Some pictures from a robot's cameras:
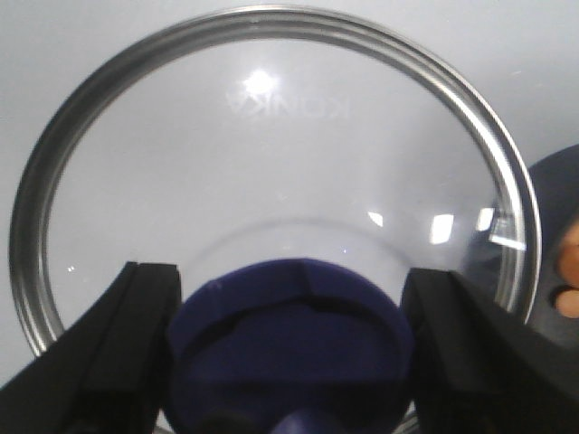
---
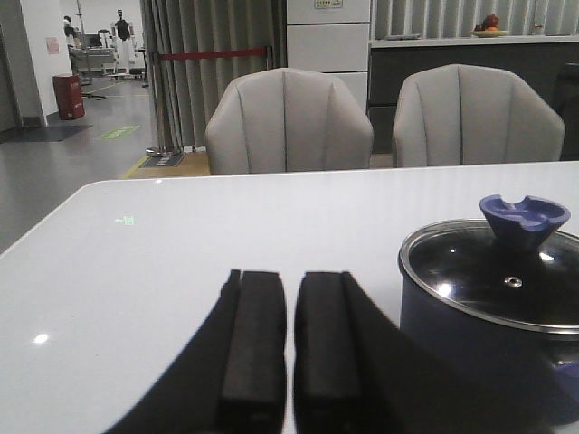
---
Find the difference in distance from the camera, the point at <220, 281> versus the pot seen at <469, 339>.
about 8.5 in
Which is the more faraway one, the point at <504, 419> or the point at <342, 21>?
the point at <342, 21>
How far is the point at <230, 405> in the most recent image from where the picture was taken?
about 2.9 in
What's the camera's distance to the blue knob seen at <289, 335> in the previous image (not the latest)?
about 3.7 in
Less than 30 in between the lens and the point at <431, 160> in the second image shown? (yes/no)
no
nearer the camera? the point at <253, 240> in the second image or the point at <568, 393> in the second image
the point at <568, 393> in the second image
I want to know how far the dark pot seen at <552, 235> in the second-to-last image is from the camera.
about 9.8 in
